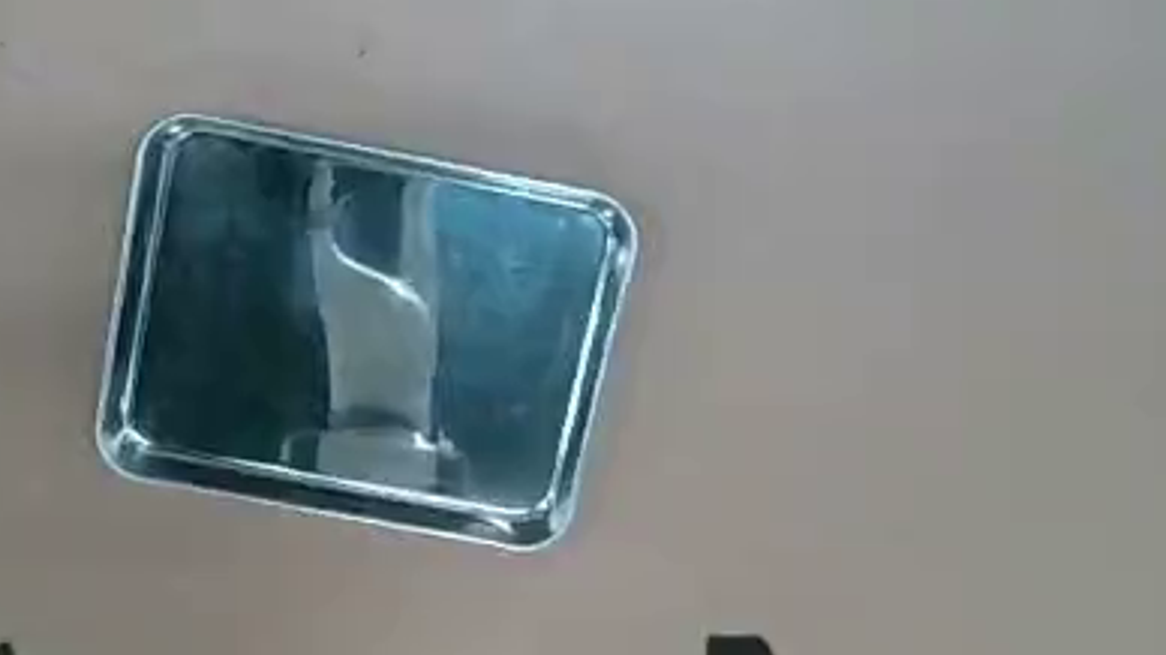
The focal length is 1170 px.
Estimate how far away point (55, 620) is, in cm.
66.8
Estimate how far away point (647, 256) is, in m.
0.630
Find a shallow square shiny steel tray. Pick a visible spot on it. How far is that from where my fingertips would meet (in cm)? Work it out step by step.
Where the fingertips would meet: at (373, 647), depth ≈ 15.6 cm
Shallow square shiny steel tray: at (362, 332), depth ≈ 63.5 cm
Forward = object depth - fingertip depth = 63.5 - 15.6 = 47.9 cm
Right of the fingertips ≈ -3.2 cm
Down from the fingertips ≈ -0.4 cm
Distance = √(forward² + right² + down²) = √(47.9² + (-3.2)² + (-0.4)²) = 48.0 cm
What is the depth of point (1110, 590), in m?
0.668
